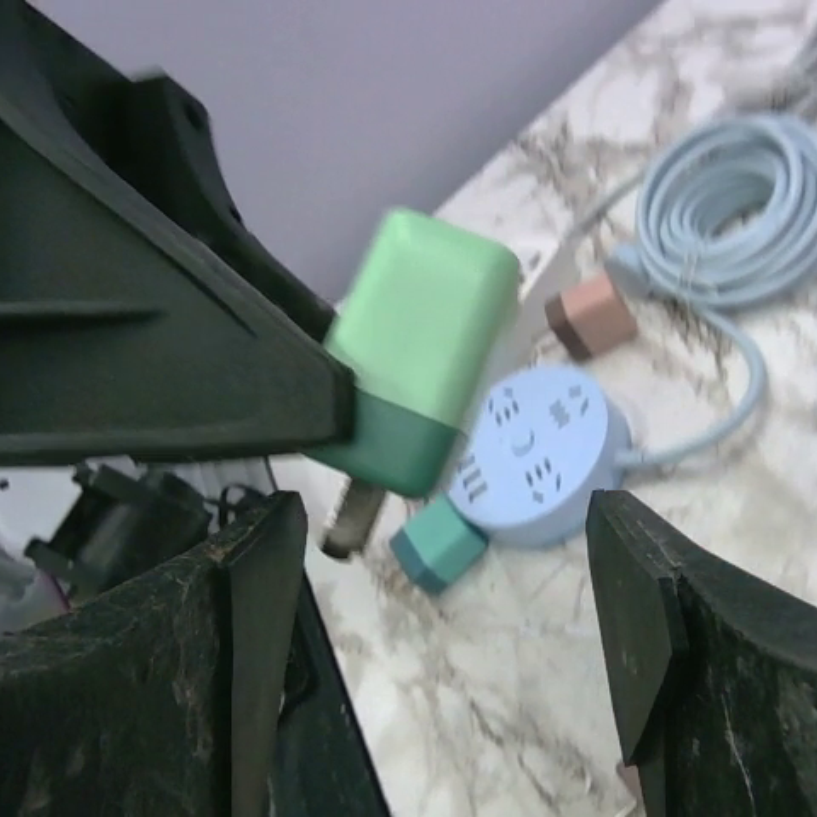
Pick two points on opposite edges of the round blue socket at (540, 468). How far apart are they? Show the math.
Actual size ≈ 11.0 cm
Edges: (507, 546), (583, 371)
Apparent size = sqrt((583 - 507)^2 + (546 - 371)^2) = 191 px
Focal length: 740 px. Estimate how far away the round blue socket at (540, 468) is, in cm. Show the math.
Depth = focal length * actual size / apparent size = 740 * 11.0 / 191 = 42.6 cm
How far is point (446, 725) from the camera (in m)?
0.39
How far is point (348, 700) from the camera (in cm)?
43.7
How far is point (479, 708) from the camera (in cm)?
38.2
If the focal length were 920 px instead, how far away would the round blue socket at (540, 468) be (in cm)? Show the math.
Depth = focal length * actual size / apparent size = 920 * 11.0 / 191 = 53.0 cm
